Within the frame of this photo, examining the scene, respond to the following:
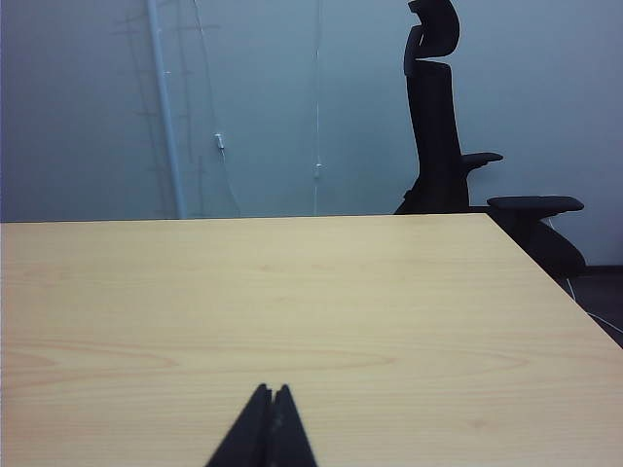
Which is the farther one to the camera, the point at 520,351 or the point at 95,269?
the point at 95,269

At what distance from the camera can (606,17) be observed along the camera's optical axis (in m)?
1.743

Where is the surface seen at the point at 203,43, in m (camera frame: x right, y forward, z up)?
(-0.460, 1.810, 0.769)

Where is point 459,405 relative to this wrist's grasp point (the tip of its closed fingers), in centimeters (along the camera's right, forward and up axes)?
(11.9, 24.7, -9.6)

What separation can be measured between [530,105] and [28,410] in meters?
2.003

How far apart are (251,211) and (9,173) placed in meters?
1.090

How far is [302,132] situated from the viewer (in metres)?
1.932

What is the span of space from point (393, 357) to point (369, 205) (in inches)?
65.76

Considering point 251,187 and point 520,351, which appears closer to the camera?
point 520,351

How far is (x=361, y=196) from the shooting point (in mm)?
2026

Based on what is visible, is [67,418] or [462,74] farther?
[462,74]

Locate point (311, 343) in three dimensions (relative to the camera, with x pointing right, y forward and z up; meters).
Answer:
(-0.005, 0.419, -0.106)

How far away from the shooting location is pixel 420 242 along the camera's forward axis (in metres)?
0.643

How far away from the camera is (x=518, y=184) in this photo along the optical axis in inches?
78.47

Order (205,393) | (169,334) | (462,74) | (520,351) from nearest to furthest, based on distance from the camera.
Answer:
(205,393) → (520,351) → (169,334) → (462,74)

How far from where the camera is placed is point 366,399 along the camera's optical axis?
1.152 feet

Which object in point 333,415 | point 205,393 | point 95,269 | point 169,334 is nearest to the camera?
point 333,415

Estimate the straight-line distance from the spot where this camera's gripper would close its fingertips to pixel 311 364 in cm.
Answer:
30.6

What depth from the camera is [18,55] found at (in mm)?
1816

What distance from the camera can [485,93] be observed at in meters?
1.852

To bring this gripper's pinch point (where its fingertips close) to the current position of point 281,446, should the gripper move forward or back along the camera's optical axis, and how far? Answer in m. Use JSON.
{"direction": "back", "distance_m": 0.017}

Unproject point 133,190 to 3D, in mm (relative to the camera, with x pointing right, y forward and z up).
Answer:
(-837, 2029, 192)

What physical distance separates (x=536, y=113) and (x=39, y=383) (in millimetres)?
2001

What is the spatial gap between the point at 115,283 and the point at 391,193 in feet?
5.267

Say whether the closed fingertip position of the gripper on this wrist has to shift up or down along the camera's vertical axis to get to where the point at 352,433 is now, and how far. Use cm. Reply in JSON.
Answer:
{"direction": "down", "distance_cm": 10.8}

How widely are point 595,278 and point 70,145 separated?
2.507 metres

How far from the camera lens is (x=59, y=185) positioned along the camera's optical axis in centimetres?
201.5
